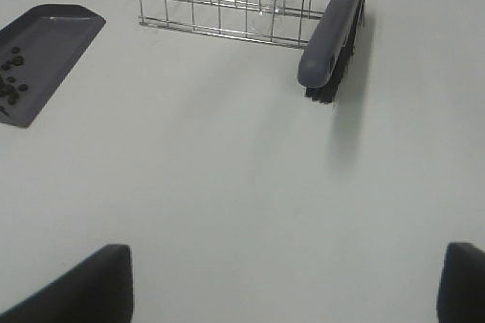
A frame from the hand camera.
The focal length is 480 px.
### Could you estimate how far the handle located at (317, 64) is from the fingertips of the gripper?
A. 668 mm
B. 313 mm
B

